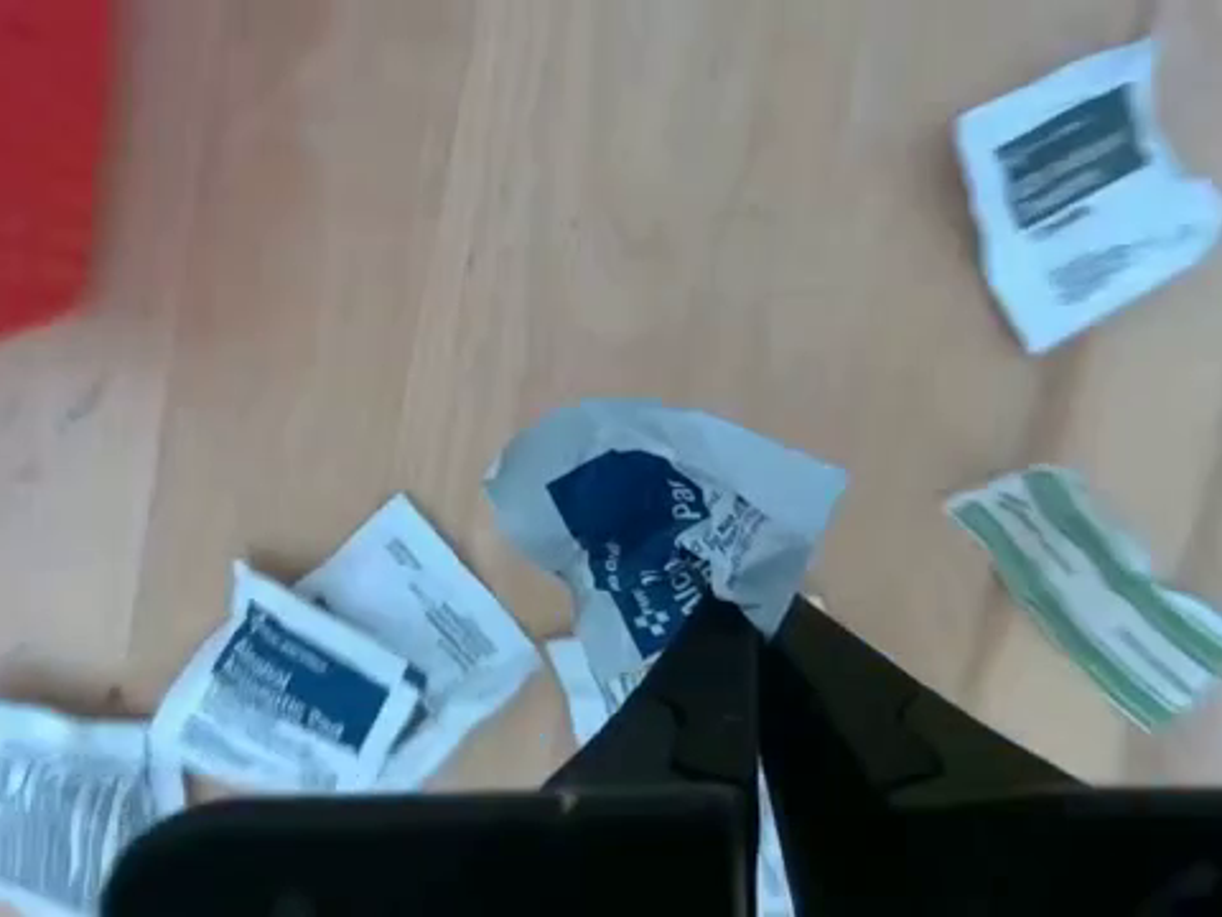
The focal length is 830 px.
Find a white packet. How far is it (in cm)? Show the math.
Pixel: (1101, 220)
Edge pixels: (1035, 83), (1134, 299)
Apparent size = √((1134 − 1035)² + (299 − 83)²) = 238 px
Real size ≈ 5.2 cm
Distance from the camera = focal length × real size / apparent size = 830 × 5.2 / 238 = 18.1 cm
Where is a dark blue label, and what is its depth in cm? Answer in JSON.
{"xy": [625, 497], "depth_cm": 10.7}
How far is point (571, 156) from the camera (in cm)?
17.1
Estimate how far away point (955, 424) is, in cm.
18.8
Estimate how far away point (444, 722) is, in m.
0.181
